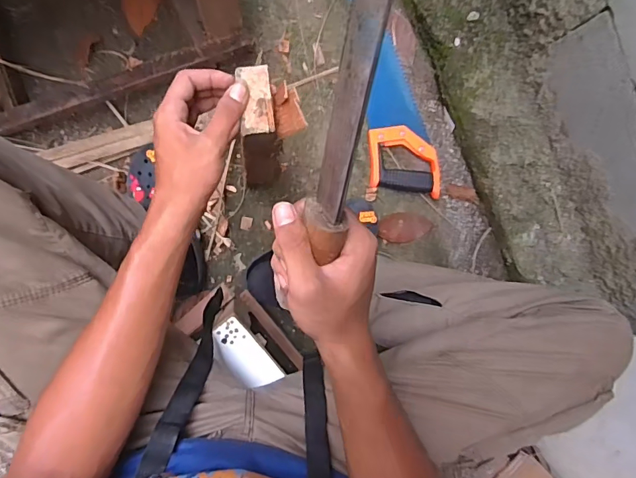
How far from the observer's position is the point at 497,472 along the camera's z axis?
0.80 metres

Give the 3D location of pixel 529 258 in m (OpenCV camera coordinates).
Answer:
(0.364, 0.038, 0.785)

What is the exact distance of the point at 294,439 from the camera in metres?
0.43

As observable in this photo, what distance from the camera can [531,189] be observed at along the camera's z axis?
763 millimetres

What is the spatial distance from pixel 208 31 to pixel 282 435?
563mm

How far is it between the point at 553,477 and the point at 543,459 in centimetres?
3.2

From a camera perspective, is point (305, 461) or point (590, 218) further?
point (590, 218)

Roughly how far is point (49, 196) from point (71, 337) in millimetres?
147

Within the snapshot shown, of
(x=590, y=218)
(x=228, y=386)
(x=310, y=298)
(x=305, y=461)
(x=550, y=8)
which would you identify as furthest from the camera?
(x=590, y=218)

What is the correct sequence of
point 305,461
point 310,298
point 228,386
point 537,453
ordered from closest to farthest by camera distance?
point 310,298 < point 305,461 < point 228,386 < point 537,453

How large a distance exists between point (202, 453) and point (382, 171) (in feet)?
1.83

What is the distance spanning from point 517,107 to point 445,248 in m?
0.26

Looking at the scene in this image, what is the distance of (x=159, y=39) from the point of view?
75.9 cm

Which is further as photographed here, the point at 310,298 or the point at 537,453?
the point at 537,453

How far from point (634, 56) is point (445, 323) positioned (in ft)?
1.27

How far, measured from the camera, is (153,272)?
364mm

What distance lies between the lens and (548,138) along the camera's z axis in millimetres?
741

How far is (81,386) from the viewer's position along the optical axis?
0.33 metres

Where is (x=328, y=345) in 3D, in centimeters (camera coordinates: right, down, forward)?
(0.7, 8.1, 32.6)

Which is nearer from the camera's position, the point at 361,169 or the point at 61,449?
the point at 61,449

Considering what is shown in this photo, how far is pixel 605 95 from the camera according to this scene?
62.5 centimetres

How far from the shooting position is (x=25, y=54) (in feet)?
2.40

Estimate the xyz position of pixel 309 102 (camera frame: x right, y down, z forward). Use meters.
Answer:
(-0.019, -0.235, 0.781)
